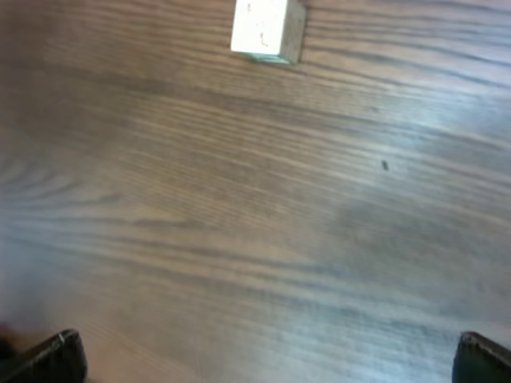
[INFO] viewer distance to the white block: 0.199m
